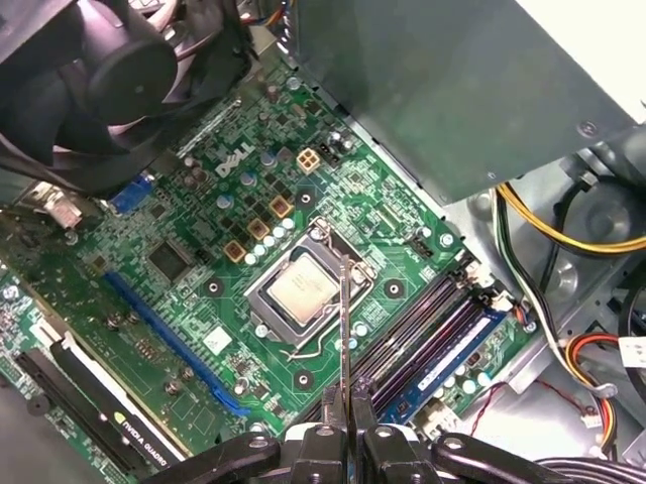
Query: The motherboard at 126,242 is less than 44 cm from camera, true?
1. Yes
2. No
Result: 1
